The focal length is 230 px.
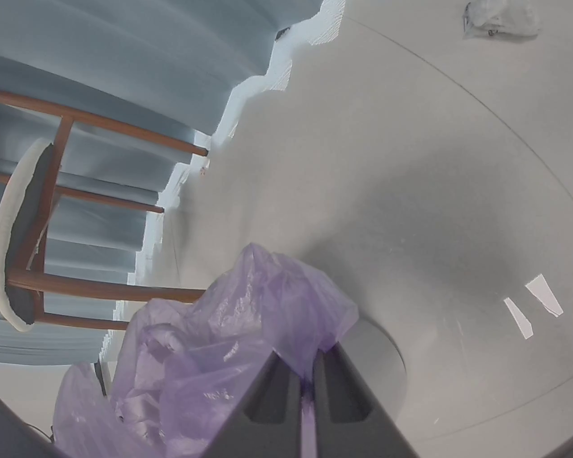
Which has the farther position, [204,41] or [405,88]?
[204,41]

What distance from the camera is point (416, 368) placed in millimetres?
235

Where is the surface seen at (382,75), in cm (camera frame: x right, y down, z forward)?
(15.1, -24.9, 30.9)

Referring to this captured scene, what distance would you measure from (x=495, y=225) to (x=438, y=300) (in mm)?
109

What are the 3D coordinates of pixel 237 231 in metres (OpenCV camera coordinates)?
(-0.107, 0.006, 0.506)

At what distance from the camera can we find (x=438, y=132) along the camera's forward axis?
24.8 cm

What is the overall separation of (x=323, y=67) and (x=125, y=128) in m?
0.493

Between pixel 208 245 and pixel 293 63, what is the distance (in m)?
0.487

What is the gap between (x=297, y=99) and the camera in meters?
0.433

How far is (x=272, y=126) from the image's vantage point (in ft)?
1.553

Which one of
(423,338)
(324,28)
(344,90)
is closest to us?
(423,338)

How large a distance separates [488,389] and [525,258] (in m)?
0.156

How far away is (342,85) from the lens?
36.0 centimetres

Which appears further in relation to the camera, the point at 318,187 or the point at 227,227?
the point at 227,227

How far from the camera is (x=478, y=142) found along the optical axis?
21.2 cm

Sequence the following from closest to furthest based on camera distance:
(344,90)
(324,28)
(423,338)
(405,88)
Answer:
(423,338) → (405,88) → (344,90) → (324,28)

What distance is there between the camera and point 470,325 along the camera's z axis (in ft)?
0.664

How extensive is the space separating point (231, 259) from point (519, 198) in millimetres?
524

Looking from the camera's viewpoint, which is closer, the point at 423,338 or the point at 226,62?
the point at 423,338

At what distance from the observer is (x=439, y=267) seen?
0.774 ft

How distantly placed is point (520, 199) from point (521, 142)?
0.070 m

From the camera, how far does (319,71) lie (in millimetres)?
402

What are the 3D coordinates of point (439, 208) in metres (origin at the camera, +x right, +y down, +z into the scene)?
(0.184, -0.023, 0.242)
